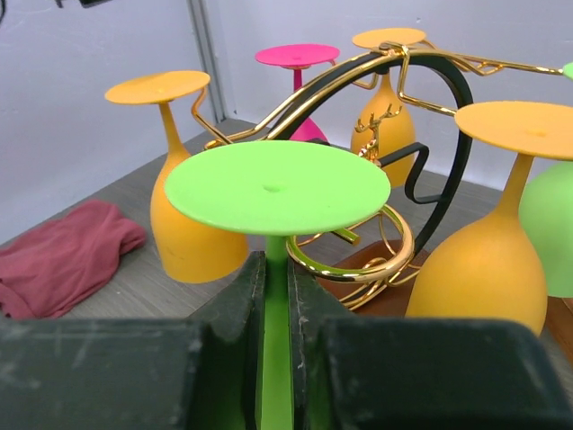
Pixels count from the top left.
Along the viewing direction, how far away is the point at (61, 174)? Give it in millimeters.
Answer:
The point at (61, 174) sits 670 mm from the camera.
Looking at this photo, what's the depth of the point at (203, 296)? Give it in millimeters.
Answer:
In this image, the depth of the point at (203, 296) is roughly 453 mm.
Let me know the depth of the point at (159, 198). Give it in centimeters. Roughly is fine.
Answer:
The point at (159, 198) has a depth from the camera of 30 cm.
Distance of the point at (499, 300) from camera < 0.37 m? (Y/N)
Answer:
Y.
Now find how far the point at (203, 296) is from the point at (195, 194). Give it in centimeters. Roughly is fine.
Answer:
The 3D distance between the point at (195, 194) and the point at (203, 296) comes to 37 cm.
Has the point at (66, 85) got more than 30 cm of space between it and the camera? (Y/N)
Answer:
Y.
